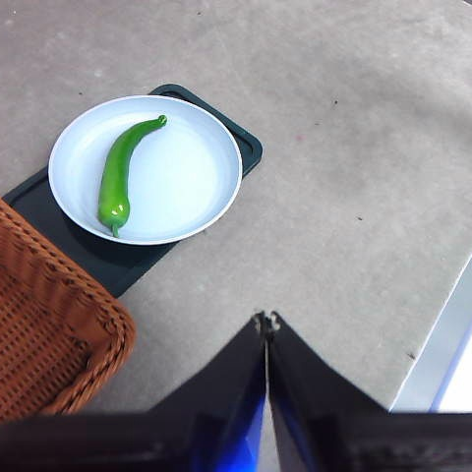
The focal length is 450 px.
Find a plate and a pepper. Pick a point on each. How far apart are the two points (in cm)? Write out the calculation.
Plate: pixel (186, 164), depth ≈ 52.1 cm
Pepper: pixel (114, 206), depth ≈ 44.5 cm
Gap in the image plane ≈ 7.9 cm
Depth gap = 52.1 - 44.5 = 7.6 cm
Distance = sqrt(gap in the image plane^2 + depth gap^2) = sqrt(7.9^2 + 7.6^2) = 11.0 cm
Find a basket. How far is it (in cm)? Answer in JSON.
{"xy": [37, 334], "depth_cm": 39.5}
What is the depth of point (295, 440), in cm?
8.4
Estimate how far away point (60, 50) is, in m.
0.58
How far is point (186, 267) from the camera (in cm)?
46.2
